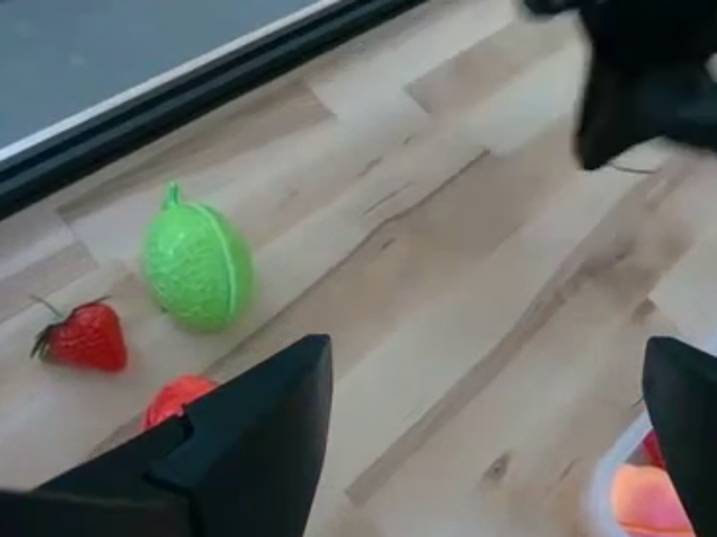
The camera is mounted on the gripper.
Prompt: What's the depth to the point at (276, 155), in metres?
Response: about 0.401 m

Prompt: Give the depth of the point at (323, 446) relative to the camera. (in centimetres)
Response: about 10.1 cm

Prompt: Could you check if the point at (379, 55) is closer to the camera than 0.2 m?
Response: nope

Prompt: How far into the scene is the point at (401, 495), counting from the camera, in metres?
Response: about 0.322 m

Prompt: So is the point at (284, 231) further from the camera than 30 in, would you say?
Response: nope

